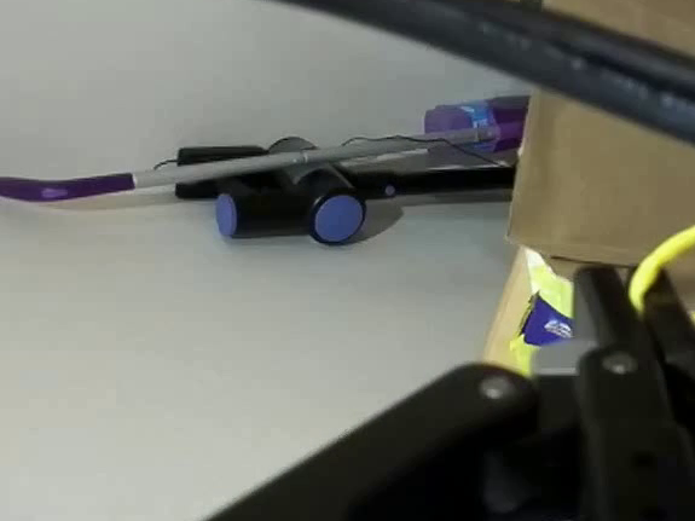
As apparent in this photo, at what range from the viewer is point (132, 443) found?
37.74 inches

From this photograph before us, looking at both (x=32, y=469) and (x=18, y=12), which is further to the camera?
(x=18, y=12)

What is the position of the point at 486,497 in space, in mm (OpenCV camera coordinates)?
(19, 33, 121)

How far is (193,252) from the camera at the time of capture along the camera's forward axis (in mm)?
1310

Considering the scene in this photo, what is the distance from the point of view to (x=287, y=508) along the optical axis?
99mm

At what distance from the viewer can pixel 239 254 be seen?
4.396ft

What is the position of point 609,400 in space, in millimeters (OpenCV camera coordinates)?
(35, 19, 115)

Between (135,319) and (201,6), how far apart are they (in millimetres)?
479

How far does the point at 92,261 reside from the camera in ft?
4.059

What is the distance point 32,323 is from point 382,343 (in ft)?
1.413

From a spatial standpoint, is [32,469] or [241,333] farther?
[241,333]

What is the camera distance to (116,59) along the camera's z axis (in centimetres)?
131.7

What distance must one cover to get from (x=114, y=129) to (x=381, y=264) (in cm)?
44.5

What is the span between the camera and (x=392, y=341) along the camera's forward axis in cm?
122.7

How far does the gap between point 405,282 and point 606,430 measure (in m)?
1.278

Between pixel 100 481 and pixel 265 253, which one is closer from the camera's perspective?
pixel 100 481

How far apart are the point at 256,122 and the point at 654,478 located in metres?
1.395

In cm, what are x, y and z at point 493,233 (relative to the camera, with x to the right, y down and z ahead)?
(27.1, -4.9, 161.5)

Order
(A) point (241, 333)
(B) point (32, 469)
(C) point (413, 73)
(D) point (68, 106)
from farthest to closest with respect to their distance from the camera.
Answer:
1. (C) point (413, 73)
2. (D) point (68, 106)
3. (A) point (241, 333)
4. (B) point (32, 469)

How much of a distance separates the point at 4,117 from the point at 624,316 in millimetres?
1286

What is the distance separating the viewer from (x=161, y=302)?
1187mm

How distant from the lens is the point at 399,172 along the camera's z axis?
1.520m

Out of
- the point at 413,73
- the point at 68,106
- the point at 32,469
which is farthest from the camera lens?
the point at 413,73
